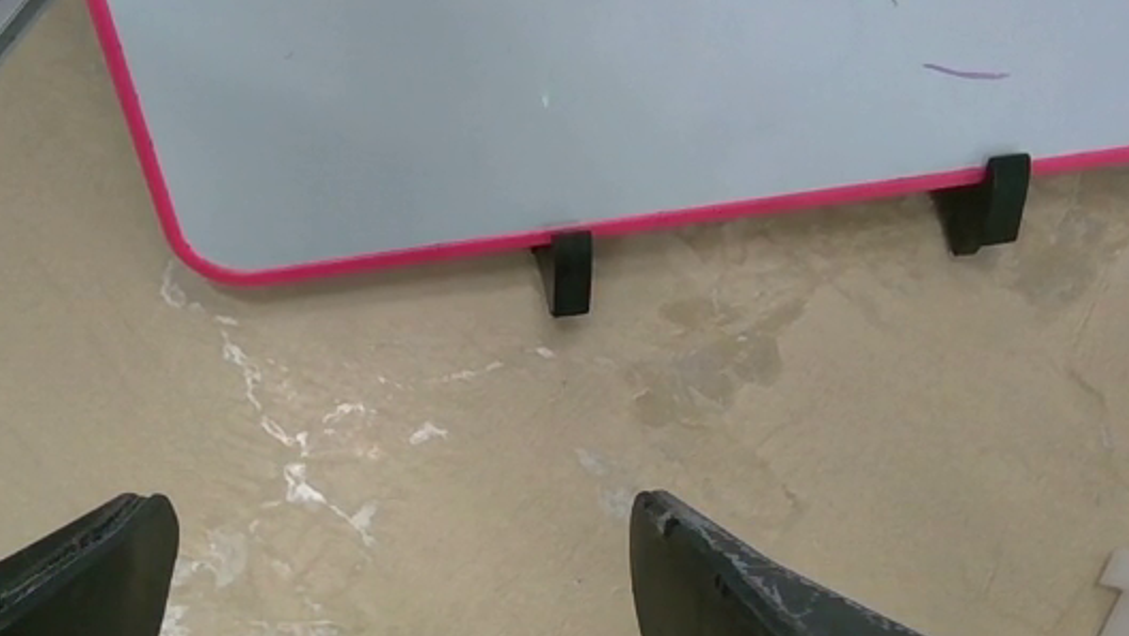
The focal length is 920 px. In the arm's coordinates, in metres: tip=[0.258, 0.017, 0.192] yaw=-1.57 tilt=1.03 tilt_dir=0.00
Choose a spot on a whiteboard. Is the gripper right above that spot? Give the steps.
Whiteboard: pixel (472, 41)
Going straight down, the gripper lands at: (418, 530)
Error right in the picture ≈ 0.017 m
Error up in the picture ≈ 0.142 m
Picture right, in the arm's axes = (cos(yaw), sin(yaw)) = (cos(-1.57), sin(-1.57)) = (0.001, -1.000)
Picture up, in the arm's axes = (-sin(yaw), cos(yaw)) = (1.000, 0.001)
Move = error right × picture right + error up × picture up = 0.017 × (0.001, -1.000) + 0.142 × (1.000, 0.001) = (0.142, -0.017) m
Target = tip + move = (0.258, 0.017) + (0.142, -0.017) = (0.400, 0.000) m
Distance to move = √(0.142² + (-0.017)²) = 0.143 m
Lined up (within 0.02 m)? 0.143 ≥ 0.02, so no
